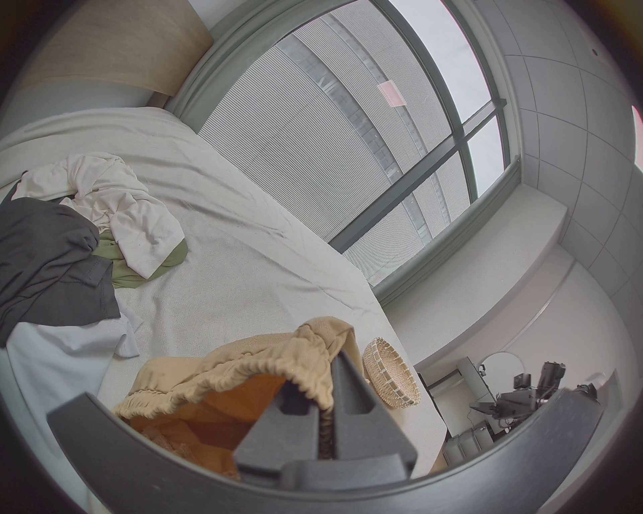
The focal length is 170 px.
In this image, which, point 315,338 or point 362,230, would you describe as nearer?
point 315,338

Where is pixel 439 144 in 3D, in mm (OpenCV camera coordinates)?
(1084, -1024, 1216)

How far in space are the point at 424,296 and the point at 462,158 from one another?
4.972 ft

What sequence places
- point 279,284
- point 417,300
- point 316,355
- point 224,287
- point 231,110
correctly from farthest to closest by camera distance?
point 417,300
point 231,110
point 279,284
point 224,287
point 316,355

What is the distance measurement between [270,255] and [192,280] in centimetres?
28.5

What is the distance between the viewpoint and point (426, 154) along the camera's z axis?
1266 millimetres

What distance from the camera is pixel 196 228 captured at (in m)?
0.35

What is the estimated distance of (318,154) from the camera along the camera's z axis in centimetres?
109.9

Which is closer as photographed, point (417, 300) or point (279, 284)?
point (279, 284)

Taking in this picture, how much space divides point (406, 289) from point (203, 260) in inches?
78.52

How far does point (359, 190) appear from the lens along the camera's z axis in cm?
134.4

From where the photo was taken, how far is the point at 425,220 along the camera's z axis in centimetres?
154.1

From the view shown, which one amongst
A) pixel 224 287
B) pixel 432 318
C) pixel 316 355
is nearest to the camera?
pixel 316 355

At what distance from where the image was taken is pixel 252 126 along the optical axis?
0.88m

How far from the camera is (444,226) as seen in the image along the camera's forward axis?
166.0 cm

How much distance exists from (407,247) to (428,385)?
183.3 centimetres

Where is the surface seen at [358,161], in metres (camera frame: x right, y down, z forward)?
(0.287, -0.718, 1.195)

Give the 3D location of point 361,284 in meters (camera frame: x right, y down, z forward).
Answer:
(0.321, 0.213, 1.319)

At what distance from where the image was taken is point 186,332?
206 mm

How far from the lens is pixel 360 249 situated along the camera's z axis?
5.074ft

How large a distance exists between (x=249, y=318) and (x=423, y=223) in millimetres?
1756

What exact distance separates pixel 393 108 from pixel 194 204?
4.728ft
